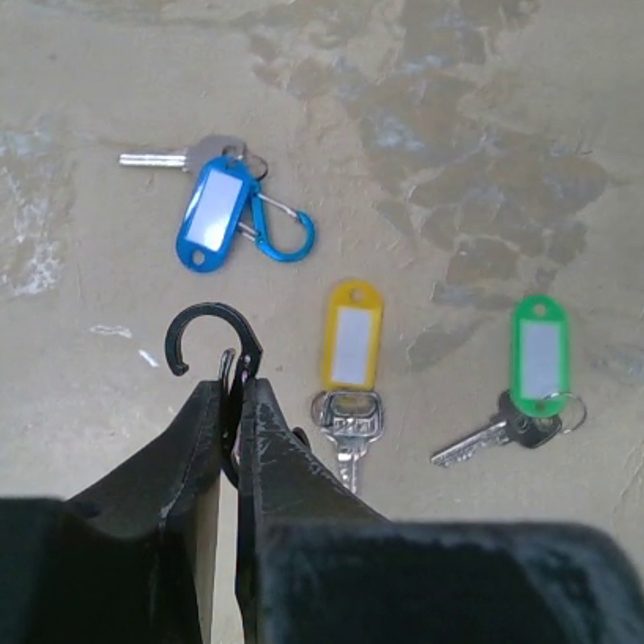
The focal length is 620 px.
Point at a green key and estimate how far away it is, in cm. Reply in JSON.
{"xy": [539, 337], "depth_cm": 24.7}
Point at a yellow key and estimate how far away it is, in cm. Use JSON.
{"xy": [350, 325], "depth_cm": 24.7}
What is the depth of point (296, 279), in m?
0.253
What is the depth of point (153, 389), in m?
0.248
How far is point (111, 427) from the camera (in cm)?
24.7
